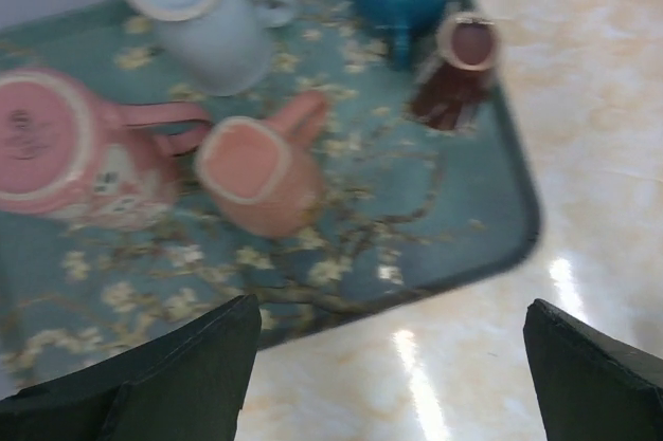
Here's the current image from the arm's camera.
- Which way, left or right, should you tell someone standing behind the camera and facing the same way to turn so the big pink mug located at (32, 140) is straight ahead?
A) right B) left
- B
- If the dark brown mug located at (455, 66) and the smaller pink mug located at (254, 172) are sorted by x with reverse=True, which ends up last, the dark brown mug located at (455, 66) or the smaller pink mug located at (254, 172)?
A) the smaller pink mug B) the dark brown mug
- A
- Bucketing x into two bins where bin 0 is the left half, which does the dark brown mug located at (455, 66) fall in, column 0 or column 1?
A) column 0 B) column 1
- B
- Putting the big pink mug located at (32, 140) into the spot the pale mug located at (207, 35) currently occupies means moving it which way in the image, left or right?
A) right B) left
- A
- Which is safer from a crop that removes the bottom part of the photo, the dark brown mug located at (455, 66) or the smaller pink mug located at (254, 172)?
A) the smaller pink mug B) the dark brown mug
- B
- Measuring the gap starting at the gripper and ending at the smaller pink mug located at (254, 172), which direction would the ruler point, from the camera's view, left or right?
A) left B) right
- A
